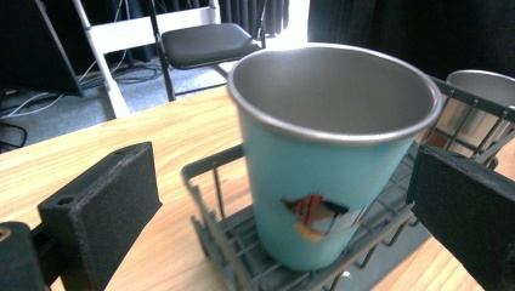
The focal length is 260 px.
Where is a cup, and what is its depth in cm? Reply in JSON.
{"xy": [328, 182], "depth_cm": 10.0}
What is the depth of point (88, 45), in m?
1.606
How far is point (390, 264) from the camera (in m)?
0.200
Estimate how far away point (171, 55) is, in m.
0.984
